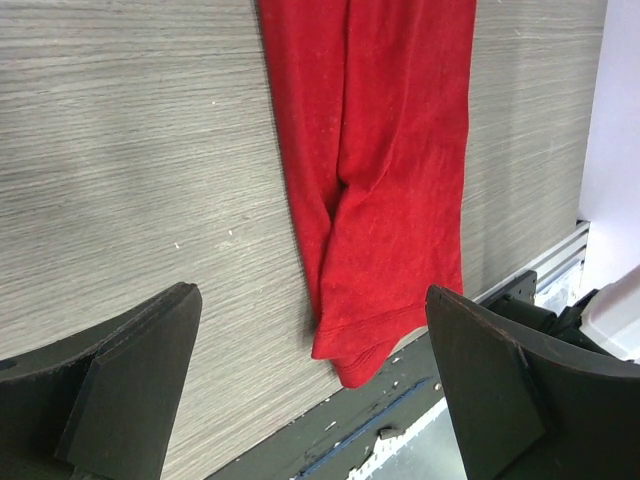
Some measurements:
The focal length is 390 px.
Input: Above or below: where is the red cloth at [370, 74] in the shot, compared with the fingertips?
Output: above
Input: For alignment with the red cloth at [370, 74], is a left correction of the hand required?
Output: no
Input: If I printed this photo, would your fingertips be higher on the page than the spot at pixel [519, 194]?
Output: no
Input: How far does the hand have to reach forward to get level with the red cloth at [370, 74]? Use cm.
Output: 18.9
